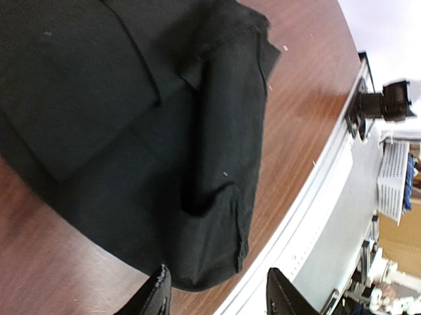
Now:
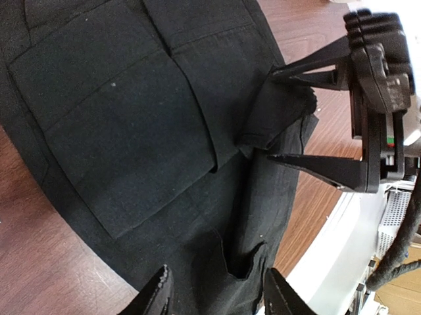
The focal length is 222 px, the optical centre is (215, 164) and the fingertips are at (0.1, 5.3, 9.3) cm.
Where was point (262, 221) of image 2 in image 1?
[224, 155]
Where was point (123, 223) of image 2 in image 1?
[66, 164]
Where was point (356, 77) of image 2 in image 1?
out of view
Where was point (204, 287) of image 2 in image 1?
[169, 236]
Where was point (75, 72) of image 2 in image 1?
[12, 29]
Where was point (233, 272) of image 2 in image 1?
[197, 216]
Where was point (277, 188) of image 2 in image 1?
[237, 117]
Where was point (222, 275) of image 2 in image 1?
[186, 221]
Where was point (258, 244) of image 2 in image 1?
[225, 184]
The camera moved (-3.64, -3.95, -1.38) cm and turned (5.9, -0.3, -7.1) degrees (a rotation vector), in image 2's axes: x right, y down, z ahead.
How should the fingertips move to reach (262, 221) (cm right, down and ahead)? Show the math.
Same point in image 1: (224, 155)
Lens distortion: small
With the camera's turn undone = (224, 155) rotated by (-5.9, 0.3, 7.1) degrees = (225, 179)
Disparity in y = 179 - 221 = -42 px
Pixels from centre = 179 - 164 = 15 px
Depth = (focal length * move down - pixels from centre * move ahead) / disparity = (222 * (-3.95) - 15 * (-1.38)) / (-42) = (-876.9 - (-20.7)) / (-42) = -856.2 / (-42) = 20.4 cm
Right of the camera ≈ 4.5 cm
Down from the camera ≈ 5.5 cm
From the fingertips = (right, down, depth) - fingertips = (4.5, 5.5, 20.4) - (0.1, 5.3, 9.3) = (4.4, 0.2, 11.1) cm
Between the fingers? no
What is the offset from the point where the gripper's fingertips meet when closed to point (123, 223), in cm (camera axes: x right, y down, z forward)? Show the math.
Same point in image 1: (66, 164)
Lens distortion: too large to triangulate
Estimated depth ≈ 14.1 cm
Right of the camera ≈ -6.4 cm
Down from the camera ≈ 4.1 cm
From the fingertips = (right, down, depth) - fingertips = (-6.4, 4.1, 14.1) - (0.1, 5.3, 9.3) = (-6.5, -1.2, 4.8) cm
Between the fingers? no
